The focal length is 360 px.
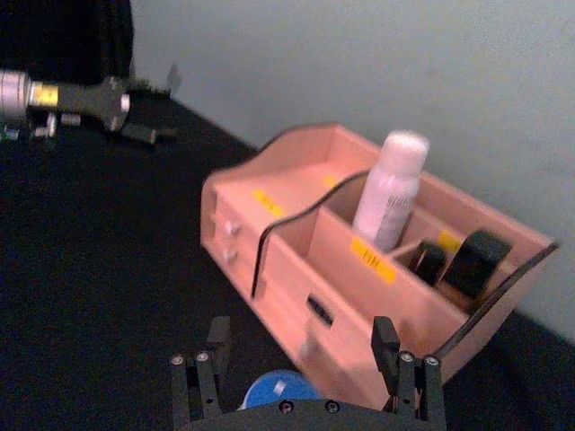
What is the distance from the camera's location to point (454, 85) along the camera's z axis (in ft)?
1.331

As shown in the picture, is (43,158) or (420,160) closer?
(420,160)

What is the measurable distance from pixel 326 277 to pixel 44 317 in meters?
0.264

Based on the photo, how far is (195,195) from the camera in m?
0.525

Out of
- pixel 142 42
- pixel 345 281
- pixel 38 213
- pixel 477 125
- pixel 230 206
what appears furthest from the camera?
pixel 142 42

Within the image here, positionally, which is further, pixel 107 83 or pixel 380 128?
pixel 380 128

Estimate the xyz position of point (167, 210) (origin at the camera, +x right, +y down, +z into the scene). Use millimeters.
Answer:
(-160, -7, 481)

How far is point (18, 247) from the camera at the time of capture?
0.381m

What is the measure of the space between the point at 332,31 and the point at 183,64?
0.438m

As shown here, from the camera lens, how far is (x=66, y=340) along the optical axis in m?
0.302

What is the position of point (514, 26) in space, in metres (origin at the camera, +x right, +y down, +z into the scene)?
(0.228, -0.189, 0.349)

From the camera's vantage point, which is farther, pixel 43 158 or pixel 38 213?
pixel 43 158

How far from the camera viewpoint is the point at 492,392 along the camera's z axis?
0.318m

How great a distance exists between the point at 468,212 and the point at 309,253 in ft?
0.527

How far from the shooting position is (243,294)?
1.228 ft

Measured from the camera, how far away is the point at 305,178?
43.9cm

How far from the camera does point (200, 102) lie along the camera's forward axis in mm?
805

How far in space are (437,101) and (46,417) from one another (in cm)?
48.6

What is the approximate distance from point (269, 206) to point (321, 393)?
0.182 m

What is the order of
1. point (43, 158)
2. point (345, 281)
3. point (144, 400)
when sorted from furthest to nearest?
point (43, 158) → point (345, 281) → point (144, 400)

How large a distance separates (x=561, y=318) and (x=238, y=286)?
1.196ft

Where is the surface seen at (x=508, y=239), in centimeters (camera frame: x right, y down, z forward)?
(20.0, 2.1, 31.5)

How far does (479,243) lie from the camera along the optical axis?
0.255 meters
